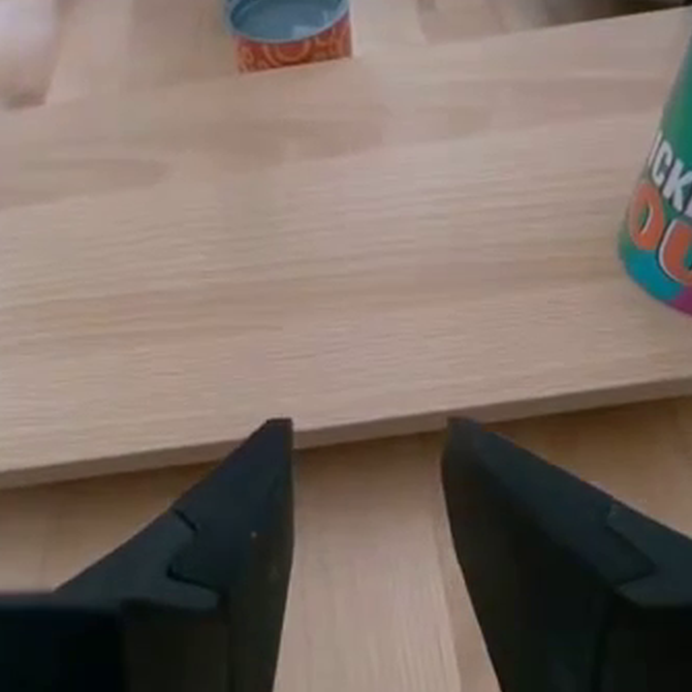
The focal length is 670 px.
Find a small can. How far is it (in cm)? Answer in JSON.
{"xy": [290, 23], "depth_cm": 33.6}
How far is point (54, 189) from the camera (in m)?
0.29
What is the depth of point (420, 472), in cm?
24.6
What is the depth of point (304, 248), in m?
0.26
